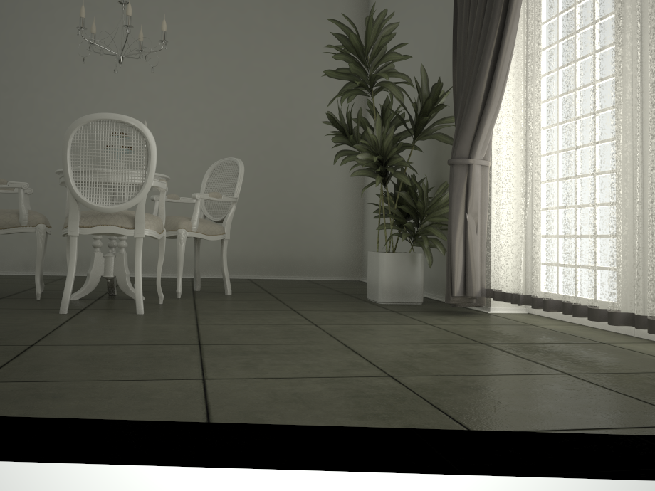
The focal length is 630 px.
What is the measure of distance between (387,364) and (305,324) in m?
1.01

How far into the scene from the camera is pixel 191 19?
652cm

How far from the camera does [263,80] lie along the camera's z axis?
22.0 feet

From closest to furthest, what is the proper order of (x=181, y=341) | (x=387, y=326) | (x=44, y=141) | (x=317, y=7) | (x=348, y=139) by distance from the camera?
(x=181, y=341) < (x=387, y=326) < (x=348, y=139) < (x=44, y=141) < (x=317, y=7)

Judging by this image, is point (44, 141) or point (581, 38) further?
point (44, 141)

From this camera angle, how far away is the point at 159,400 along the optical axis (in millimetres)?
1640

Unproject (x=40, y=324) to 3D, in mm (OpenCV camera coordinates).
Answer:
(-1318, 363, 2894)

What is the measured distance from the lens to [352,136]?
172 inches

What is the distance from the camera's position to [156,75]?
254 inches

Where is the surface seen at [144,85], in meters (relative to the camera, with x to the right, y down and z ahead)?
(-1.92, -1.67, 6.43)

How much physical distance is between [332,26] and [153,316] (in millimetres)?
4622

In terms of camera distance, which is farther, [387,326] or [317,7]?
[317,7]

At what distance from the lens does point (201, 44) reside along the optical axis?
655 cm

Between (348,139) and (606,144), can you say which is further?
(348,139)

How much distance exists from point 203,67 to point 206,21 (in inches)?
19.9

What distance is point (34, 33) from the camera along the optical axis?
20.3ft

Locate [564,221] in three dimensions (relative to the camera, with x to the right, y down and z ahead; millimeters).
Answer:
(1167, -119, 3117)

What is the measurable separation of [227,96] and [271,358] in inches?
192

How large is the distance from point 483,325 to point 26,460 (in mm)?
2435

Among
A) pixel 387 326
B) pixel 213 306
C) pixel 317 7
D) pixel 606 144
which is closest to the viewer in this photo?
pixel 606 144

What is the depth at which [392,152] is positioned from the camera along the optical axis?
416 cm

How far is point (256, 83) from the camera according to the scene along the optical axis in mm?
6688

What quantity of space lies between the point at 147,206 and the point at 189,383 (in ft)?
16.1
